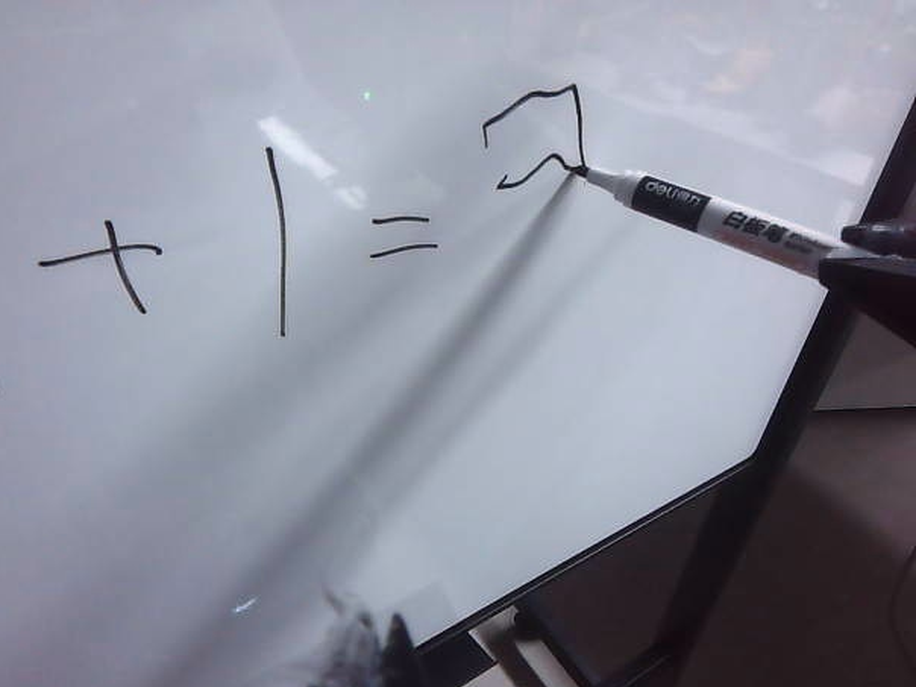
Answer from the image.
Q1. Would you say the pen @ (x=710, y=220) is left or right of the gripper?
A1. Right for the pen @ (x=710, y=220).

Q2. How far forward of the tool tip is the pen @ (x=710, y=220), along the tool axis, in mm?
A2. Looks like 189 mm.

